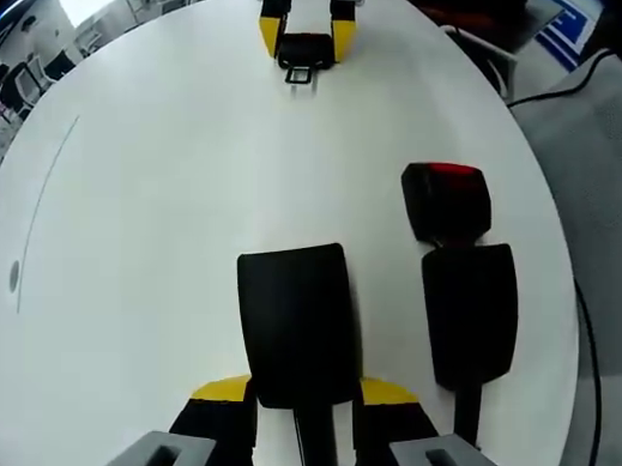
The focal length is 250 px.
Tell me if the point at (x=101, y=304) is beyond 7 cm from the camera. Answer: Yes.
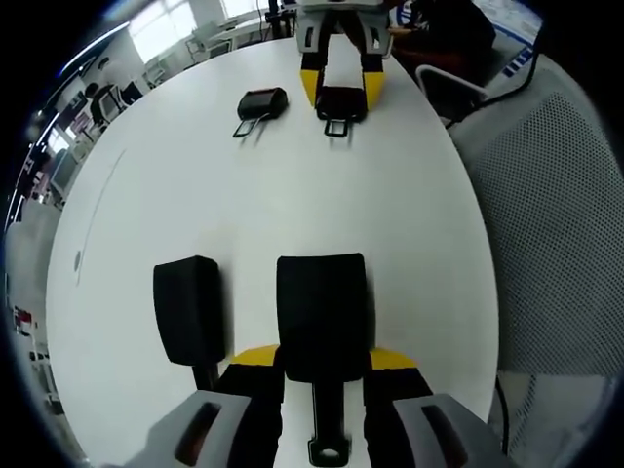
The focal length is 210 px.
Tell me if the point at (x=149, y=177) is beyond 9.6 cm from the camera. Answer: Yes.
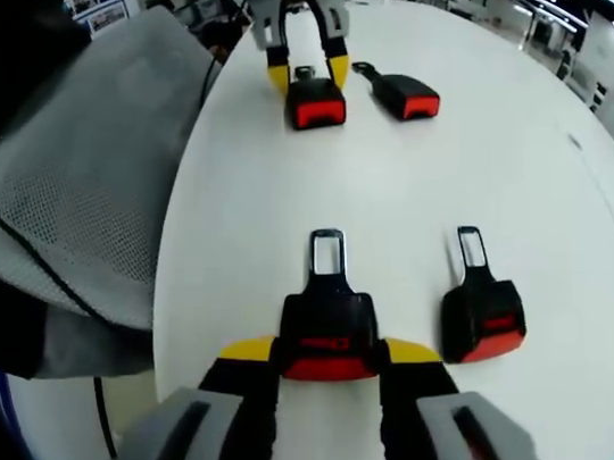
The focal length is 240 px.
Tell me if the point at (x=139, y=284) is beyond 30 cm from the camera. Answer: No.
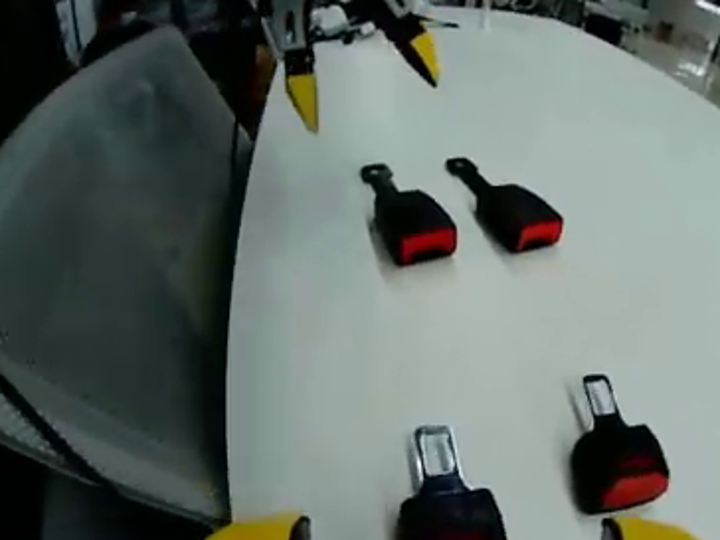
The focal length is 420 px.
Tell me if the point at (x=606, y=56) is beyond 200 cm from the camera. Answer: No.
